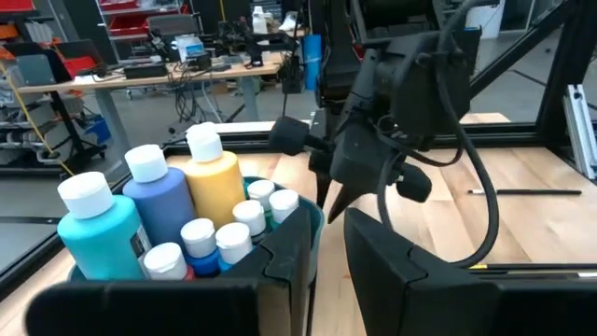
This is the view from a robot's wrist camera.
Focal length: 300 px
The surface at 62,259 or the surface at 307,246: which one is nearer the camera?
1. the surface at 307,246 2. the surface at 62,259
1. the surface at 307,246
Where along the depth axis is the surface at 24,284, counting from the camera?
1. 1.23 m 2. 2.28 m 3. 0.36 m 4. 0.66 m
3. 0.36 m
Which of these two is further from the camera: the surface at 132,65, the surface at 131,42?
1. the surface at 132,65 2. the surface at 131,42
2. the surface at 131,42
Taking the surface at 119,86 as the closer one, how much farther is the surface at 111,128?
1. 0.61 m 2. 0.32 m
1. 0.61 m
